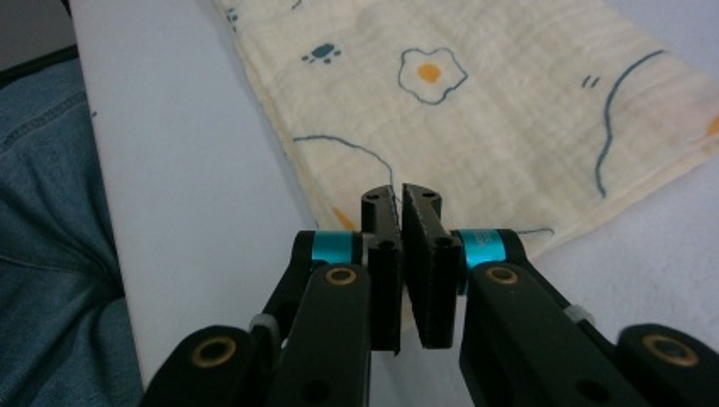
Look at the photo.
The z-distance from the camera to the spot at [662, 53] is 0.140 m.
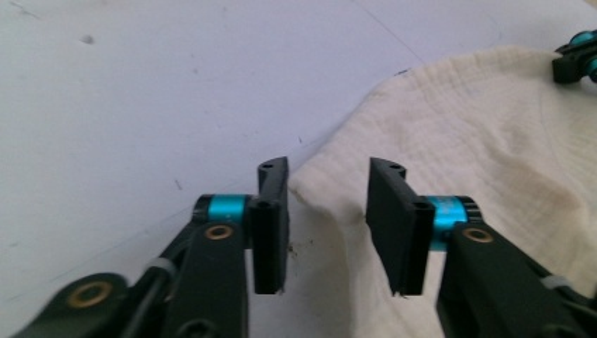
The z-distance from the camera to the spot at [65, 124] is 0.138 m.
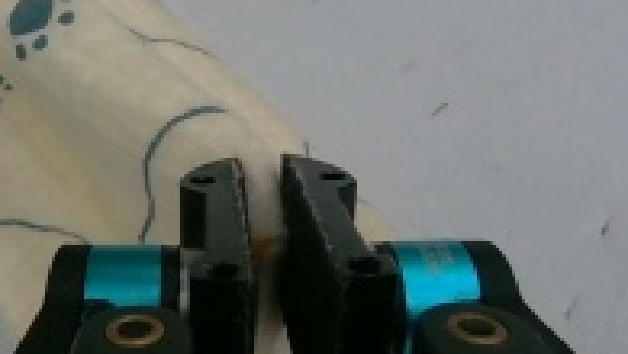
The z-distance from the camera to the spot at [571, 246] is 0.144 m.
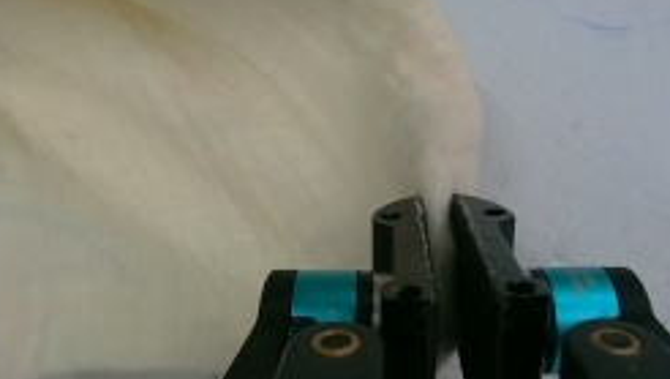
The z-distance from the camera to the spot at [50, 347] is 0.100 m.
